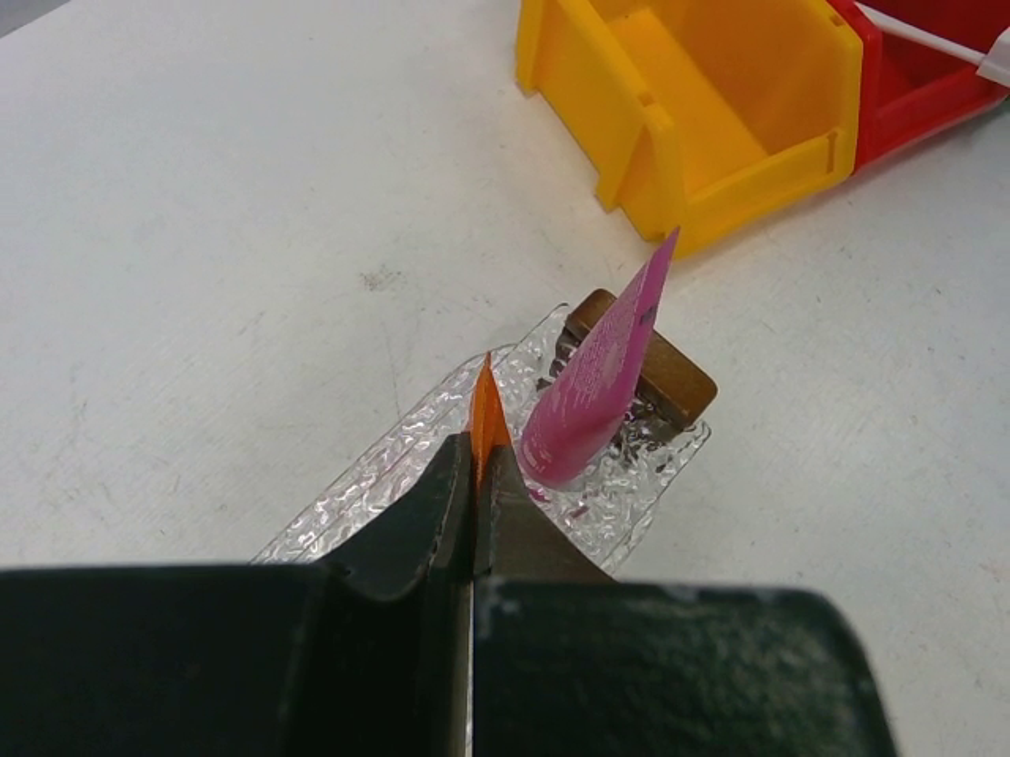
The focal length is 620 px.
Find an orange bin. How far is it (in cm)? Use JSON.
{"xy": [714, 111], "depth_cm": 36.9}
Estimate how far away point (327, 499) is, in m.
0.28
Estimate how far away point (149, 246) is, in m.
0.31
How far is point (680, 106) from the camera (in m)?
0.37
